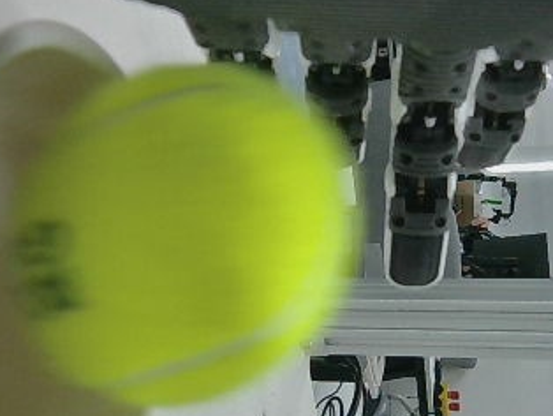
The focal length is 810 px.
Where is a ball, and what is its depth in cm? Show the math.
Position in the image: (182, 235)
Edges: (21, 274), (347, 193)
Apparent span = √((347 − 21)² + (274 − 193)²) = 336 px
True span ≈ 5.9 cm
Distance = focal length × true span / apparent span = 810 × 5.9 / 336 = 14.2 cm
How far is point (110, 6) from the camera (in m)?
0.369
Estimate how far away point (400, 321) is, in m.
0.658
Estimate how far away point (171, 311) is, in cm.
13.7
